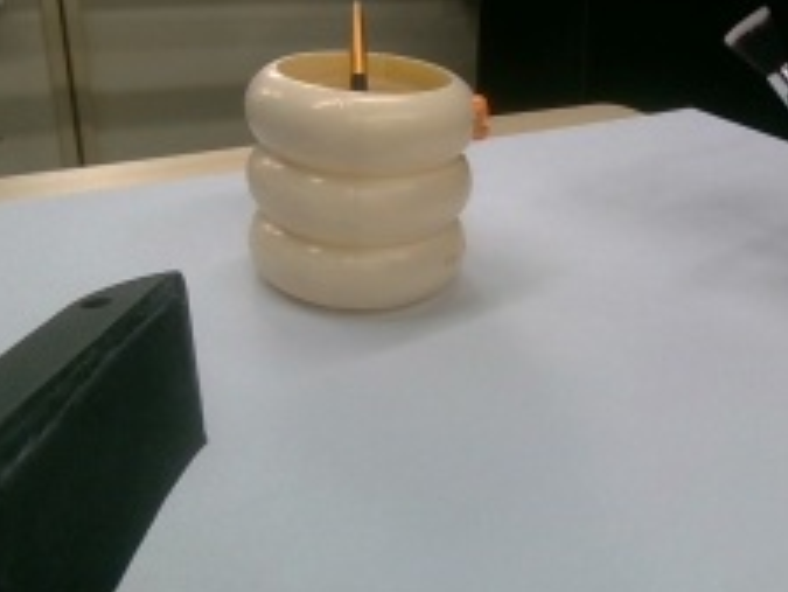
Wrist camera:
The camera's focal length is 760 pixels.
### Width of the holder at (x=358, y=180) please. Answer in meters.
0.096 meters

### How far off is the holder at (x=358, y=180) from whoever took this picture (meters)?
0.314 meters

